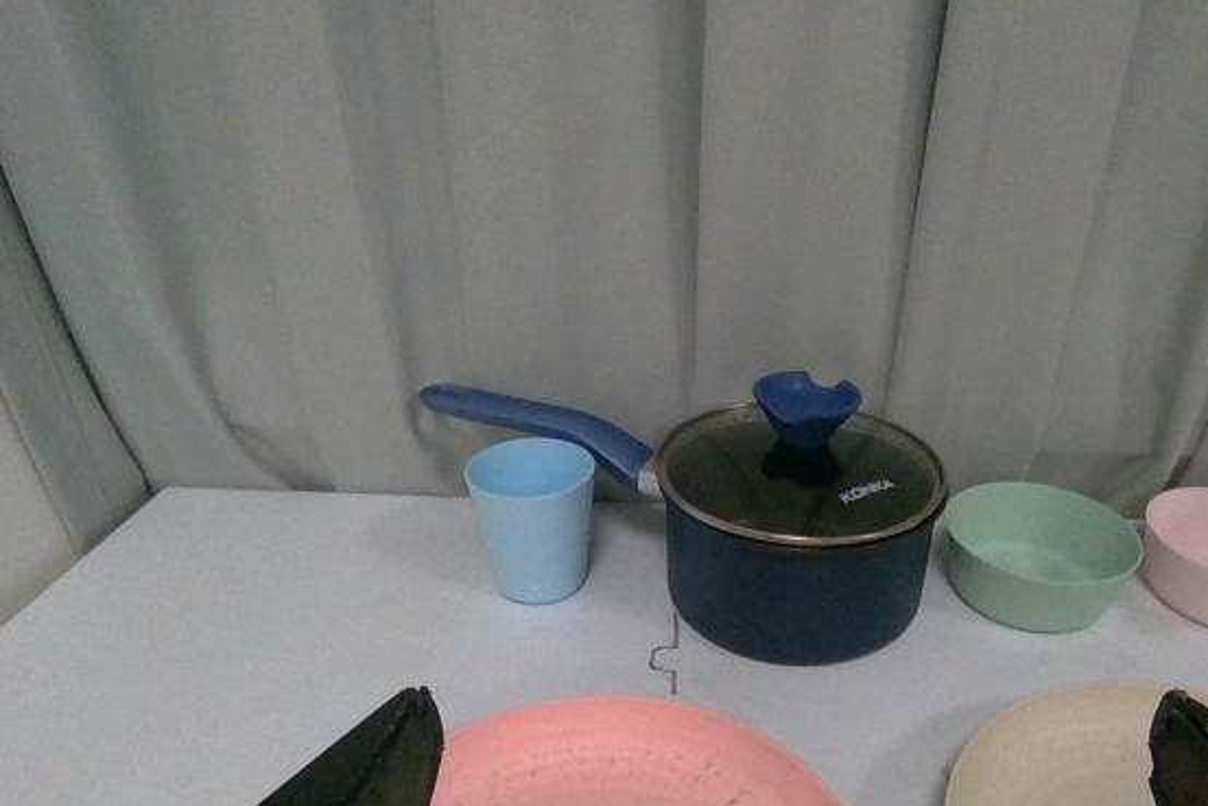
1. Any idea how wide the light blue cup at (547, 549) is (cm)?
6.6 centimetres
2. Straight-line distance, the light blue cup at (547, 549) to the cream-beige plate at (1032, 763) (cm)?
29.0 centimetres
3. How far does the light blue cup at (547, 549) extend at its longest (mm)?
103 millimetres
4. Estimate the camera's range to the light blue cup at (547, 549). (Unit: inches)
20.6 inches
